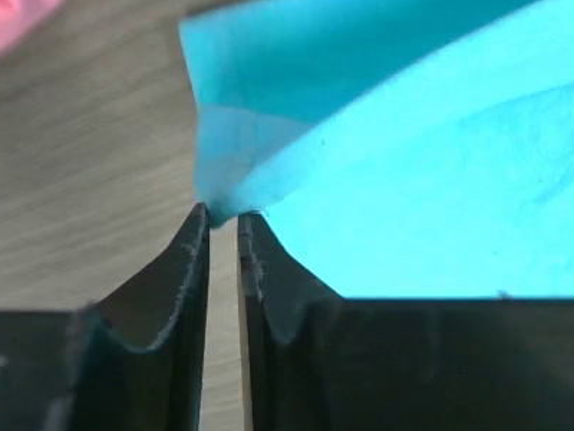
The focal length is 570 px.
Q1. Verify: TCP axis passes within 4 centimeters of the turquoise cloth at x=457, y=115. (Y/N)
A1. N

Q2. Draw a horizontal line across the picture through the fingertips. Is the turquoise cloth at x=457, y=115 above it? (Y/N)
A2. Y

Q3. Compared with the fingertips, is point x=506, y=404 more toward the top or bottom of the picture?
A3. bottom

